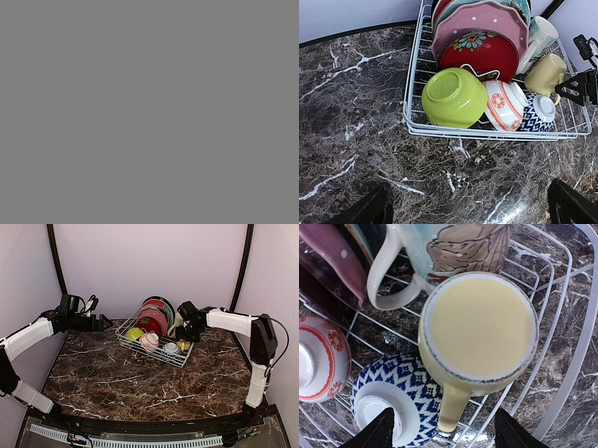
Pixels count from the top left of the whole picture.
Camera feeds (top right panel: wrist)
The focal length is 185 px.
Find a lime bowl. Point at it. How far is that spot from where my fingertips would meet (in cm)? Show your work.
Where the fingertips would meet: at (471, 193), depth ≈ 9.2 cm
Lime bowl: at (454, 98), depth ≈ 26.3 cm
Forward = object depth - fingertip depth = 26.3 - 9.2 = 17.1 cm
Right of the fingertips ≈ -2.0 cm
Down from the fingertips ≈ -5.0 cm
Total distance = √(forward² + right² + down²) = √(17.1² + (-2.0)² + (-5.0)²) = 17.9 cm
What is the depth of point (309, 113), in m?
0.257
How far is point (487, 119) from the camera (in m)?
0.300
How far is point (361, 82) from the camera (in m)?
0.329
